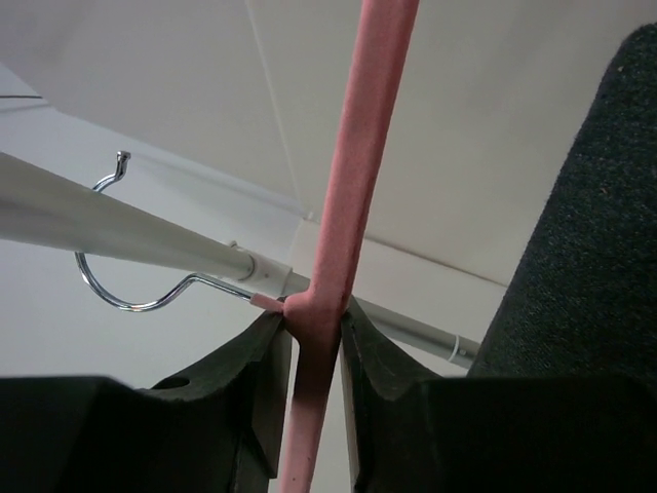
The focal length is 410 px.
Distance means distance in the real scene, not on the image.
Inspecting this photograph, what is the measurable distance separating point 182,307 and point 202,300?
0.050 metres

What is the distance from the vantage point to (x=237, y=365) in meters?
0.083

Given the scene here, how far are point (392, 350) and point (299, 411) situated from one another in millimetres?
56

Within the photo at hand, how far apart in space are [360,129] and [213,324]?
86.6 cm

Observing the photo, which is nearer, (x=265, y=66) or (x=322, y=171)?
(x=265, y=66)

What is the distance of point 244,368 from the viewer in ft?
0.265

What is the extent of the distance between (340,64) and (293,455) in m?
0.334

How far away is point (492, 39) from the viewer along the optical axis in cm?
27.0

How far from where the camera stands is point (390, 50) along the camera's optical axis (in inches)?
3.95

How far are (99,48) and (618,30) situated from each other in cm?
58.9

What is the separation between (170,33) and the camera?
1.445 ft

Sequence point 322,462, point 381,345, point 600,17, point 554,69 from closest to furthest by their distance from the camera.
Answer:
point 381,345 → point 600,17 → point 554,69 → point 322,462

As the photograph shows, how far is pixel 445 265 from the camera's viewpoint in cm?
89.0

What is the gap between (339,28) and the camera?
1.074 ft

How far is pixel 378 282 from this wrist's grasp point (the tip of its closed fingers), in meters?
0.762

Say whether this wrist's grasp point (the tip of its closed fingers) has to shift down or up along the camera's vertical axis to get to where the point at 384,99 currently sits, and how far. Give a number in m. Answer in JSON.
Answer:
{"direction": "up", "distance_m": 0.058}

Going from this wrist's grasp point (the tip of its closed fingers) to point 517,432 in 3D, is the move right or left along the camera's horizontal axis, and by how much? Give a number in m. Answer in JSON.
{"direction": "right", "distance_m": 0.020}

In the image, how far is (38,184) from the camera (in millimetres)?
97

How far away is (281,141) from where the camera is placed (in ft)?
1.929

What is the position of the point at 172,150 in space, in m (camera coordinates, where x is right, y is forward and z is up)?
(-0.333, 0.853, 0.209)

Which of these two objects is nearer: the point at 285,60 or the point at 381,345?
the point at 381,345

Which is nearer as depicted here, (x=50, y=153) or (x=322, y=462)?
(x=322, y=462)

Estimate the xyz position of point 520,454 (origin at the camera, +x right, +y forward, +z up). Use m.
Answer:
(0.014, 0.030, -0.015)

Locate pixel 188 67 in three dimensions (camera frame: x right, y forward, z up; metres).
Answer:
(-0.175, 0.495, 0.224)

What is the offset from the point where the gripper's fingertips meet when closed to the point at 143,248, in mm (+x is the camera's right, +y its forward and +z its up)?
(-65, 2, 20)

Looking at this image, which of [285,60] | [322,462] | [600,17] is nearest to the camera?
[600,17]

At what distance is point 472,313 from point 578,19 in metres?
0.712
